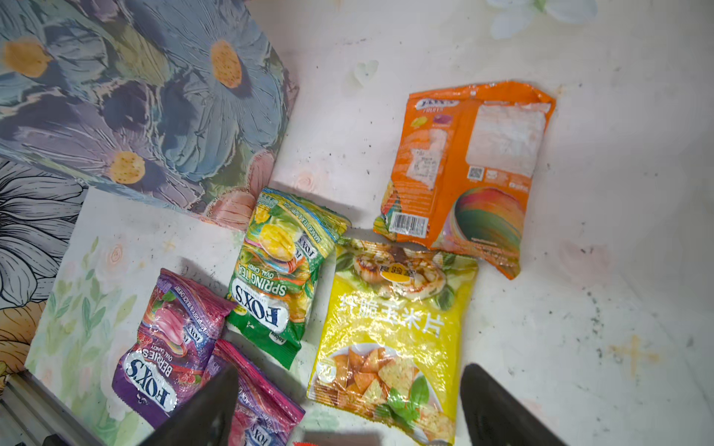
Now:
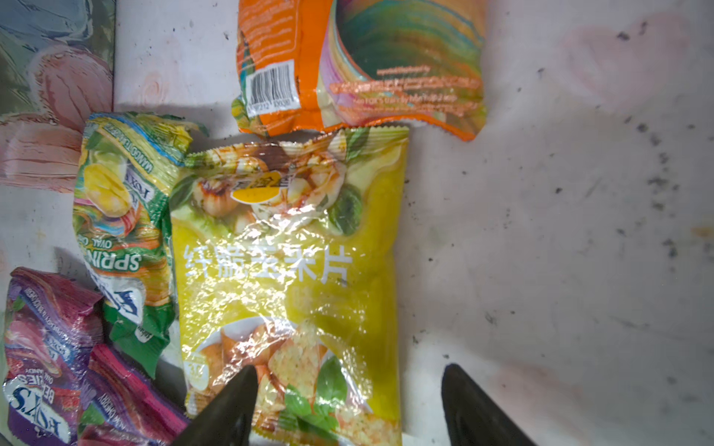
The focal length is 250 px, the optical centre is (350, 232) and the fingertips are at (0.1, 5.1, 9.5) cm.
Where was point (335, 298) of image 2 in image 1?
[429, 342]
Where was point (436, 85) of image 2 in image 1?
[498, 251]
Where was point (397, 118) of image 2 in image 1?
[473, 256]
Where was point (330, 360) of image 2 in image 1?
[420, 377]
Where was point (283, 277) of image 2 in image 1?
[397, 324]
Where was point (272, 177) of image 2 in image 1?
[401, 267]
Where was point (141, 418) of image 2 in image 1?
[261, 397]
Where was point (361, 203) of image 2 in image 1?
[453, 296]
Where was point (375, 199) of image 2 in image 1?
[461, 296]
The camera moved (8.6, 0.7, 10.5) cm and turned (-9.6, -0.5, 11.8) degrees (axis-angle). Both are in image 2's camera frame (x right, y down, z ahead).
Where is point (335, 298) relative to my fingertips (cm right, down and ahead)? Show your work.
Same point in image 1: (429, 342)
Lens distortion: small
With the camera's turn undone = (429, 342) rotated by (9.6, 0.5, -11.8) degrees = (443, 278)
Shift in x = 443 - 335 = 108 px
Pixels from centre = 443 - 350 = 93 px
Depth = (focal length * move right - pixels from centre * move ahead) / shift = (250 * 8.6 - 93 * 10.5) / 108 = (2150 - 976.5) / 108 = 1173.5 / 108 = 10.9 cm
Right of the camera: about -0.7 cm
Down from the camera: about 2.6 cm
From the fingertips = (right, down, depth) - fingertips = (-0.7, 2.6, 10.9) - (0.1, 5.1, 9.5) = (-0.8, -2.5, 1.4) cm
Between the fingers? no
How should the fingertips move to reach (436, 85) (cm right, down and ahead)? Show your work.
Same point in image 1: (498, 251)
Lens distortion: small, but non-square pixels can throw off triangulation
Depth: about 9.0 cm
Right of the camera: about 3.1 cm
Down from the camera: about -5.0 cm
From the fingertips = (right, down, depth) - fingertips = (3.1, -5.0, 9.0) - (0.1, 5.1, 9.5) = (3.0, -10.1, -0.5) cm
Between the fingers? no
